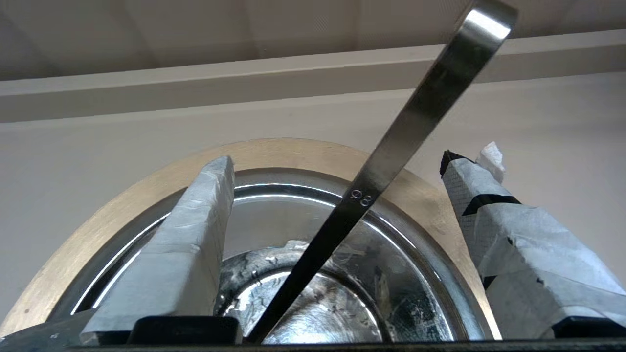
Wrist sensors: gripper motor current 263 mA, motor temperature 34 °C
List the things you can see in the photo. Two gripper fingers, a metal strip or handle, a shiny round metal item, a round tan rim or board, a pale surface
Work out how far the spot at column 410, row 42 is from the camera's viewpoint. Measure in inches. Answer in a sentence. It's roughly 9.3 inches from the lens.
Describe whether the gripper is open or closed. The gripper is open, with its two fingers spread apart.
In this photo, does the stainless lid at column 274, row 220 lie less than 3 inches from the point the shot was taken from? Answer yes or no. No
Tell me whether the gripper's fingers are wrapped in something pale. Yes, they are.
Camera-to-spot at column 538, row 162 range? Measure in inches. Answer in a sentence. That's 8.3 inches.
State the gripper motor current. 263 mA
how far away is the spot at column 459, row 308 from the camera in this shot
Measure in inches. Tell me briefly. Depth: 6.5 inches.
